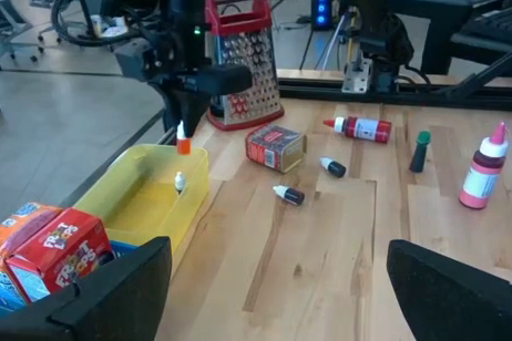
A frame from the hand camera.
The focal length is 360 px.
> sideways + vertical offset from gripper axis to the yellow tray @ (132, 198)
6.7 inches left, 4.8 inches down.
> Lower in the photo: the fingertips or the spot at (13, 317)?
The spot at (13, 317).
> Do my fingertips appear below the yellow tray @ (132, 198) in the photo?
Yes.
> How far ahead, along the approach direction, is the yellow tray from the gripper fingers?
14.2 inches.
